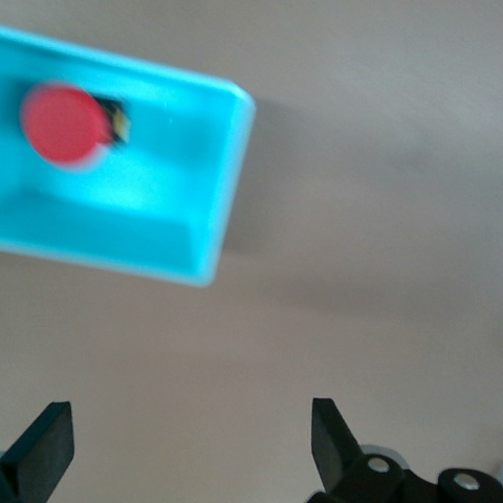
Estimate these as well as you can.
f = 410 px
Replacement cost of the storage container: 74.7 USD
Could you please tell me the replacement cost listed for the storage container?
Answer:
74.7 USD
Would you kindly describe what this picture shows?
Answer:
A bright blue rectangular bin holding a round red object and a small dark item sits on a plain greyish-beige surface, with black gripper fingers visible along the bottom edge.
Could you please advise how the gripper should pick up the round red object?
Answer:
Lower the open fingers around it carefully, avoiding the container's walls and the dark item beside it, then close them gently.
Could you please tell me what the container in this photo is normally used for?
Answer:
It is normally used for holding or sorting small items.
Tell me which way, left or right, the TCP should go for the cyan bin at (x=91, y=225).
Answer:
left
